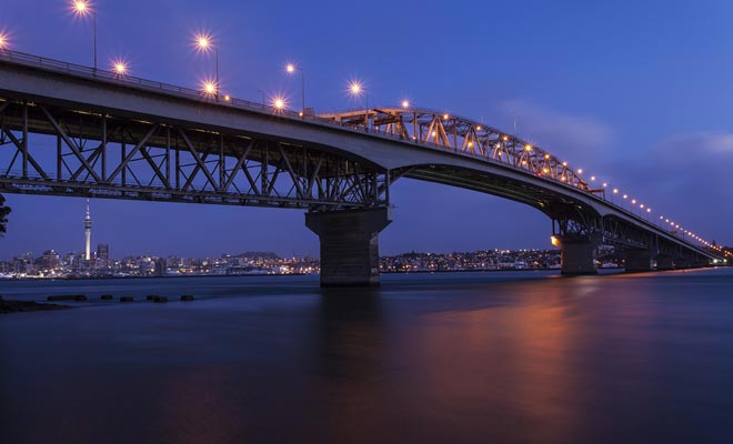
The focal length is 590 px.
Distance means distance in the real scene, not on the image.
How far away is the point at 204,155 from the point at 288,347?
1426 inches

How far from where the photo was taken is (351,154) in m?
59.0

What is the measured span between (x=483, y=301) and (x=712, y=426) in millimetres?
33051

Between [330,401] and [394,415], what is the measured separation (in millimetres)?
1540

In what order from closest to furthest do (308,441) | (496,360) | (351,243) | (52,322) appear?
(308,441) → (496,360) → (52,322) → (351,243)

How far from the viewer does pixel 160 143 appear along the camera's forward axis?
165ft

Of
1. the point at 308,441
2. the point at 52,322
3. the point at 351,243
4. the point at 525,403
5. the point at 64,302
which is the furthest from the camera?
the point at 351,243

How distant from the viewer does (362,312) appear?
104ft

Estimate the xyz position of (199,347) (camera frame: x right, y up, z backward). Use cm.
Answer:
(-512, -386, -1809)

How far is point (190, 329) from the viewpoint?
24.1m

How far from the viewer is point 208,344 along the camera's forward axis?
18.9 m

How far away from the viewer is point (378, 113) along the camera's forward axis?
6719 centimetres

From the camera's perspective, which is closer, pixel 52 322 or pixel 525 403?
pixel 525 403

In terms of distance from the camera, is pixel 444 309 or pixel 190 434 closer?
pixel 190 434

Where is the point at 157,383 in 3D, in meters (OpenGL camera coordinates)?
(-4.35, -3.36, -12.27)

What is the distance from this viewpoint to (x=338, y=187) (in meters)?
61.4

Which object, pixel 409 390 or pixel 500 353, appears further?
pixel 500 353

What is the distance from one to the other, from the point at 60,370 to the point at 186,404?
19.1 ft

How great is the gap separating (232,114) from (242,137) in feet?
11.9

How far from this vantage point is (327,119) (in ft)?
194

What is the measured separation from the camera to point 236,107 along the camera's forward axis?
4697 cm

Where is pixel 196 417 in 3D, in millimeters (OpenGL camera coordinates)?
(-2699, -3103, -9344)

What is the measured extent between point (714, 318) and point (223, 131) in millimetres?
36675
